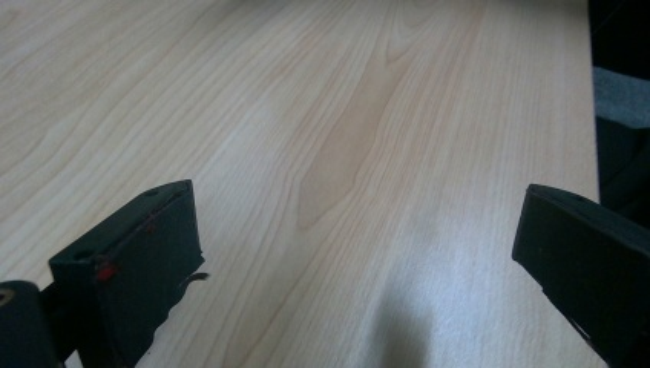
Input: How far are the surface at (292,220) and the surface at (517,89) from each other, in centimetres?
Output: 16.7
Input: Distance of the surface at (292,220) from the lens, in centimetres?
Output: 14.4
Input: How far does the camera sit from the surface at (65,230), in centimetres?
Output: 13.2
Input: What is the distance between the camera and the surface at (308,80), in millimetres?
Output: 194
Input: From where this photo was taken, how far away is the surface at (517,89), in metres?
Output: 0.208
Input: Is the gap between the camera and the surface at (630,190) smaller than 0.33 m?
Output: Yes.
